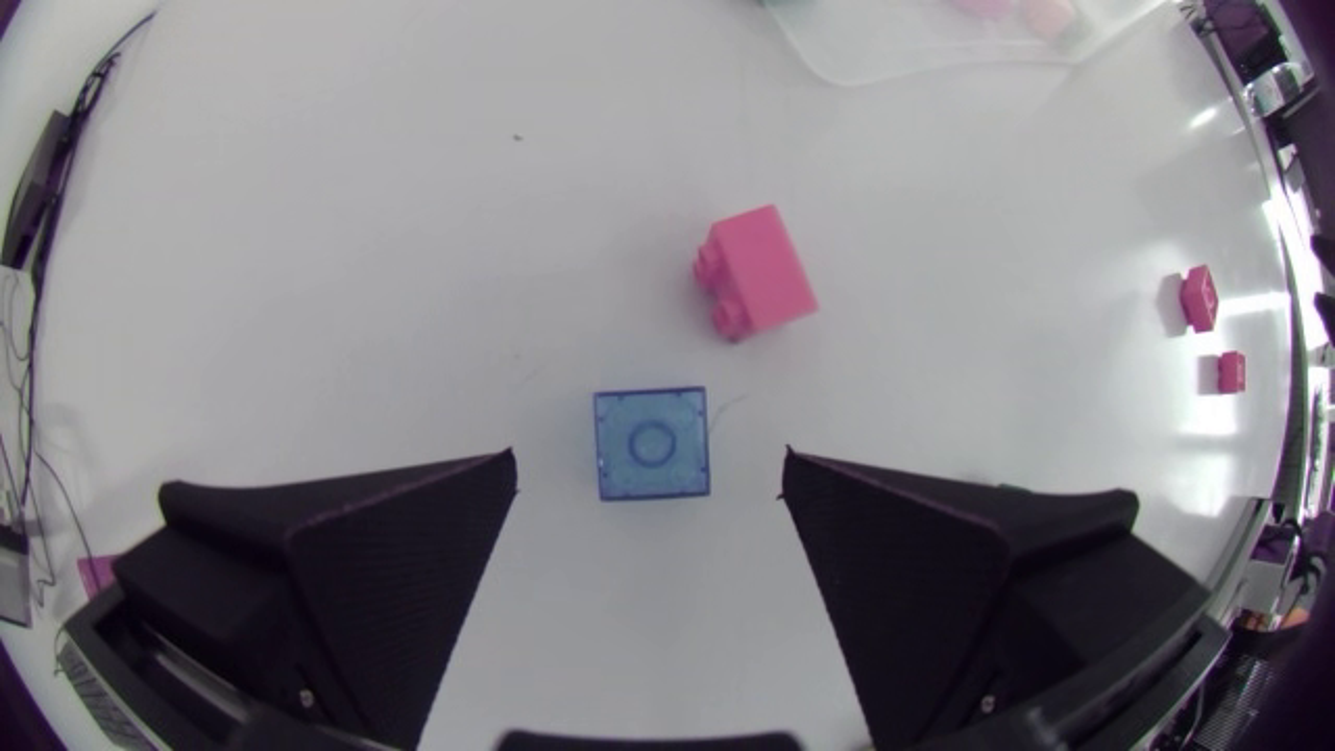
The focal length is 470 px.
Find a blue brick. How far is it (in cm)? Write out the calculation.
Pixel: (651, 443)
Opposite edges: (594, 447), (707, 441)
Size in the image = √((707 - 594)² + (447 - 441)²) = 113 px
Real size ≈ 3.1 cm
Depth = focal length · real size / size in the image = 470 · 3.1 / 113 = 12.9 cm
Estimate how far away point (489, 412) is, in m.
0.15
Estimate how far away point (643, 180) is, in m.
0.15
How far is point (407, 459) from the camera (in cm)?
14.6
